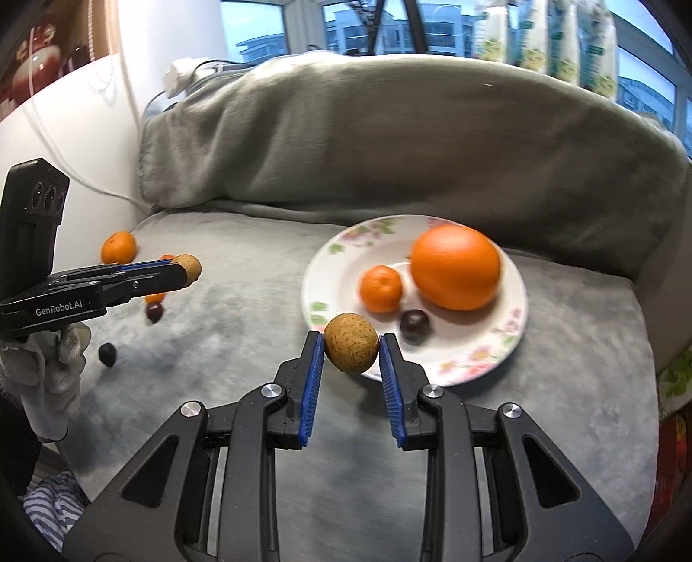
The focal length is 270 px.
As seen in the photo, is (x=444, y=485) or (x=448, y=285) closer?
(x=444, y=485)

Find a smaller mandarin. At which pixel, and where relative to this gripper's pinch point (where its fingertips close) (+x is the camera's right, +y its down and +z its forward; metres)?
[381,288], offset (0.024, -0.025, 0.070)

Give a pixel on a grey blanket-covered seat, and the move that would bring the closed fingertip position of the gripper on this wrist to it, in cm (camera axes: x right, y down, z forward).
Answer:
(242,268), offset (-11.9, -4.2, 15.3)

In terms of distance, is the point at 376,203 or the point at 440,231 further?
the point at 376,203

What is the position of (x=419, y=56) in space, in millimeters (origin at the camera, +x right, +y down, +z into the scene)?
(65, -198, 177)

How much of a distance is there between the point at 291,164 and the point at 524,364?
309 mm

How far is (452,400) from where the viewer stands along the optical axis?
0.072 metres

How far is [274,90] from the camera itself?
0.236 meters

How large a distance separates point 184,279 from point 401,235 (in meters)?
0.199

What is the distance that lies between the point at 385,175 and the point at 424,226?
2.64 inches

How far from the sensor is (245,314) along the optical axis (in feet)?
0.768

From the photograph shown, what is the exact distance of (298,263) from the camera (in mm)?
278

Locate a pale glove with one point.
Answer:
(48, 367)

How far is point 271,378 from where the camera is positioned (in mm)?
185

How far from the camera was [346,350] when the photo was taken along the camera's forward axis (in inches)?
4.53

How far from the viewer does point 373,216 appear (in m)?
0.309

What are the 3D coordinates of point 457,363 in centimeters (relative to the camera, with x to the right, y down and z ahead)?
(7.1, 5.8, 15.6)

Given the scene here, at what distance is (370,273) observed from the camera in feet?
0.683

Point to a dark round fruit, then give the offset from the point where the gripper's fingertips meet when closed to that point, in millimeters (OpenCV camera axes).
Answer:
(414, 322), offset (47, -1, 55)

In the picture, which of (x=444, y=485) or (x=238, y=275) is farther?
(x=238, y=275)

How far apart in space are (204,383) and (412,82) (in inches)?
12.35

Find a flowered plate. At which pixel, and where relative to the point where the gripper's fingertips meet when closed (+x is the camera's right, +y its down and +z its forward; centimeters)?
(342,268), offset (-0.6, -4.1, 10.8)
